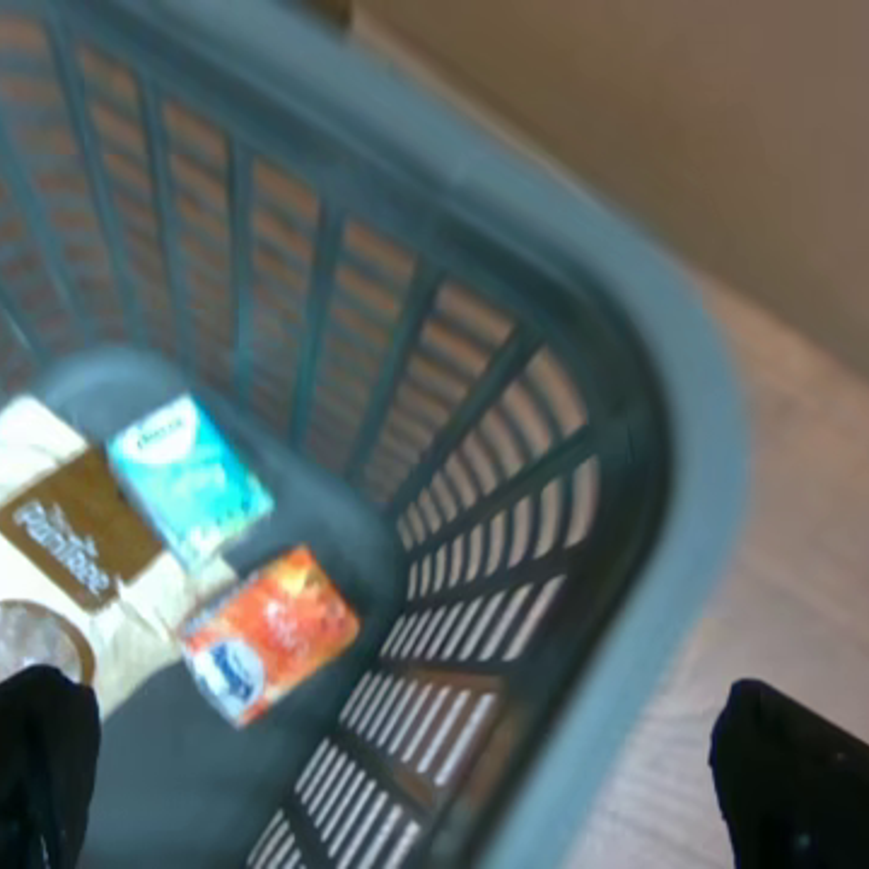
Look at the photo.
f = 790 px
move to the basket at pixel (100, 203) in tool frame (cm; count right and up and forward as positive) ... [-11.9, +1.8, +25.1]
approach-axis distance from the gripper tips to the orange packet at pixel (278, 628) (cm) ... 22.4
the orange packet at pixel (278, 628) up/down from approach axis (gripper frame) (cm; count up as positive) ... -17.4
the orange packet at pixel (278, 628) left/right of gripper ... left
